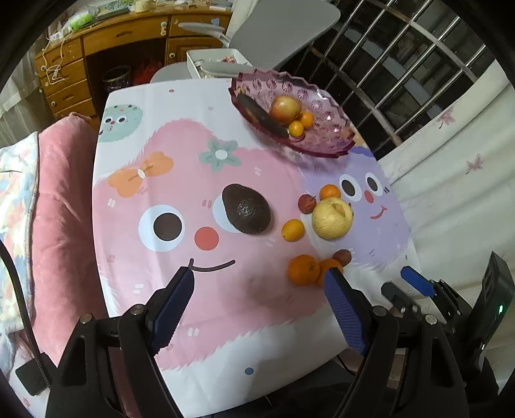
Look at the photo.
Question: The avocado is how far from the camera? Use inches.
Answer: Its depth is about 9.7 inches.

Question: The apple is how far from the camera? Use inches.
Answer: Its depth is about 13.4 inches.

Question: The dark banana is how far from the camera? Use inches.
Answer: Its depth is about 11.7 inches.

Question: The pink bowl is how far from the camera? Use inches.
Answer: Its depth is about 15.4 inches.

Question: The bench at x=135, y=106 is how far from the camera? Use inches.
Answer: Its depth is about 12.2 inches.

